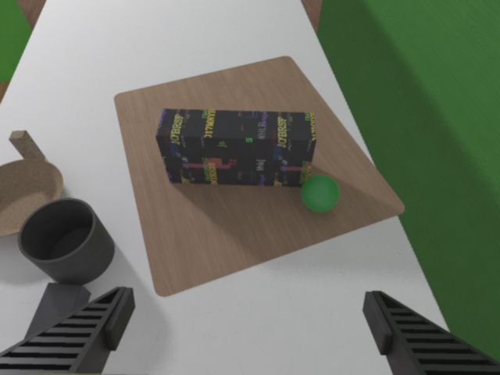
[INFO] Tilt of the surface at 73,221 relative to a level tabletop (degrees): 90
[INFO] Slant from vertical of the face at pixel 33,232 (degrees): 0
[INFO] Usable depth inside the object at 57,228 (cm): 5.5
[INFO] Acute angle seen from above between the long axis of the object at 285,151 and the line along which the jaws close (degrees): 2
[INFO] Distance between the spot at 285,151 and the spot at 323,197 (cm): 6.3
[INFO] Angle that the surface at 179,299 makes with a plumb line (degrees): 90
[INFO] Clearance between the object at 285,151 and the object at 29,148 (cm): 17.0
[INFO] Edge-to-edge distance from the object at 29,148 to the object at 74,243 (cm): 11.8
